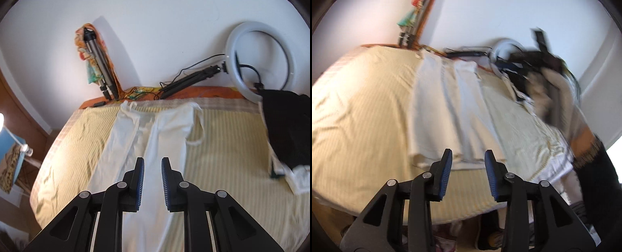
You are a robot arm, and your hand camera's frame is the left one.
The real-world distance between the white garment near <135, 148> and the spot at pixel <64, 71> is approximately 598 mm.
The real-world distance between the spot at pixel <164, 125> and the spot at pixel <186, 203> is approximately 246 mm.
The real-world distance between the striped bed near <226, 140> and the spot at pixel <118, 164> is approximately 254 mm.
The real-world distance between the spot at pixel <170, 67> and the spot at pixel <79, 135> is approximately 412 mm.
